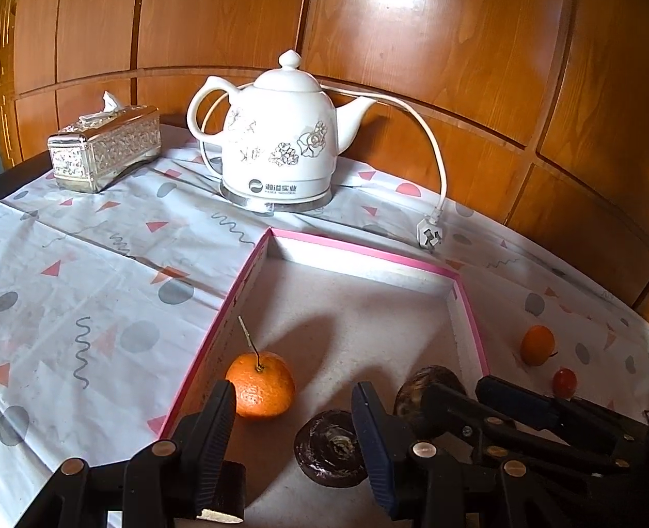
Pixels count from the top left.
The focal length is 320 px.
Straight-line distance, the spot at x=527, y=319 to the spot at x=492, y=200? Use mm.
Approx. 224mm.
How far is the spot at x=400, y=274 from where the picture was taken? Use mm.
Approx. 292mm.
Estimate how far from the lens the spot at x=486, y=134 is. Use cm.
Approx. 41.3cm.
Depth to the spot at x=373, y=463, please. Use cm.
Approx. 7.7cm.
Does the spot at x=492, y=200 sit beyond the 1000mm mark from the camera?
No.
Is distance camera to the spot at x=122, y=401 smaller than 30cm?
Yes.
